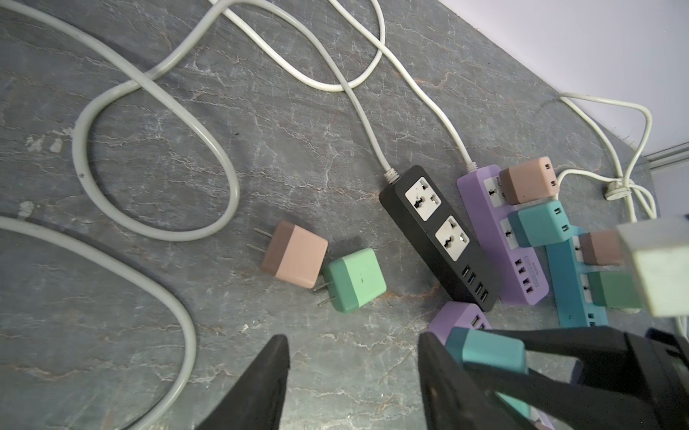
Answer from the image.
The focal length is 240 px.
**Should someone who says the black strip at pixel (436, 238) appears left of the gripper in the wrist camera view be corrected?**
Yes

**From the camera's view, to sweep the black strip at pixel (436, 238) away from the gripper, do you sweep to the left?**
No

